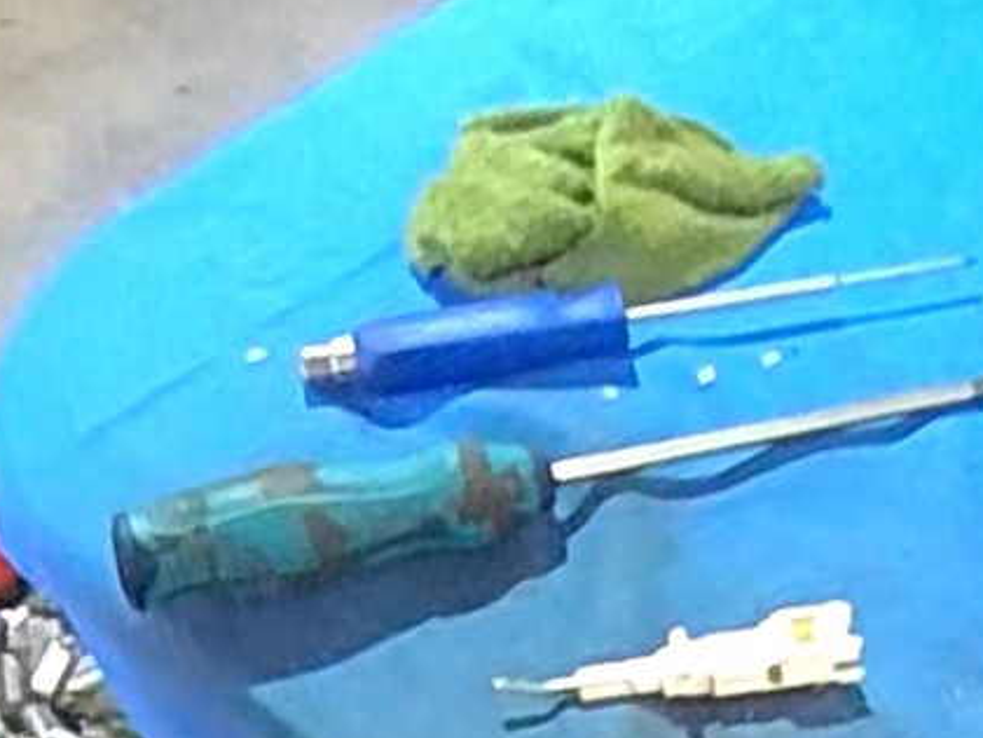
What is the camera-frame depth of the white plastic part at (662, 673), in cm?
40.7
